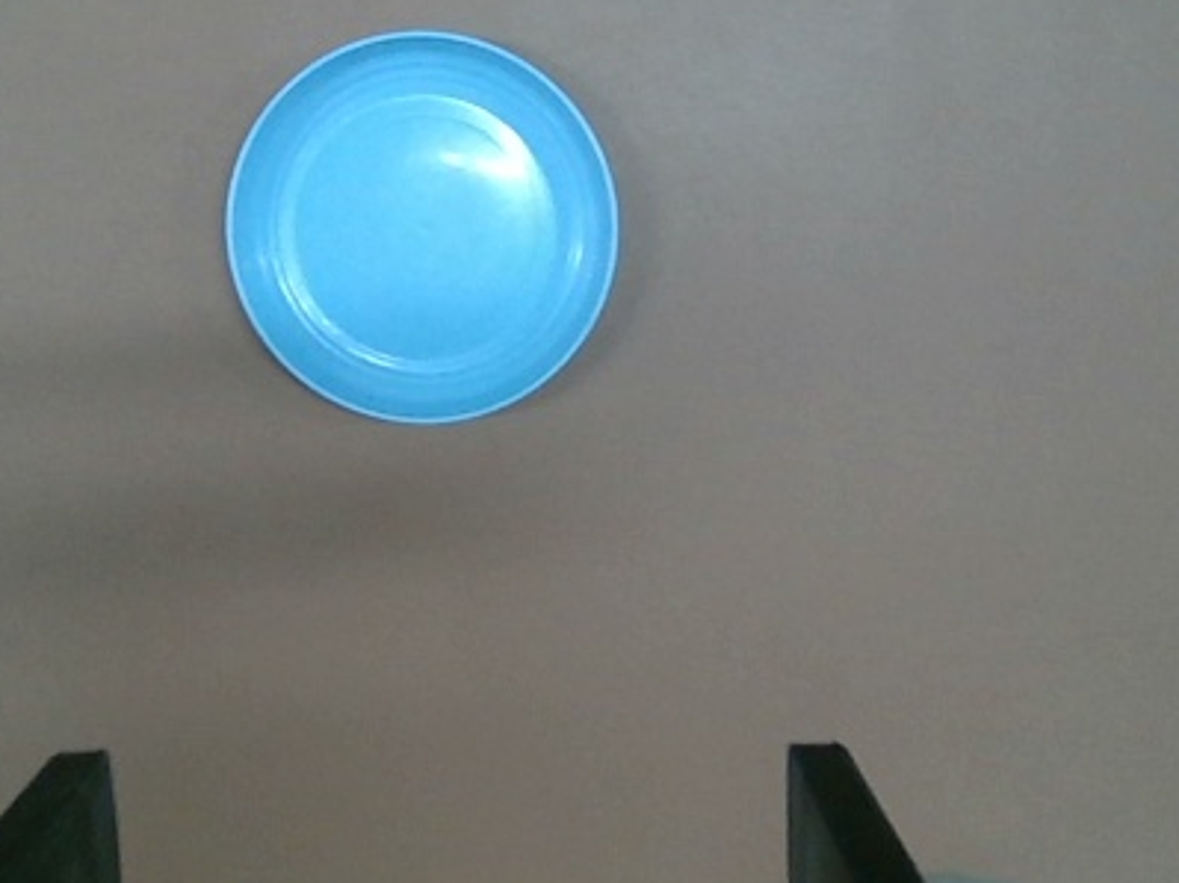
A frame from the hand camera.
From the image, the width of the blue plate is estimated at 19.5 cm.
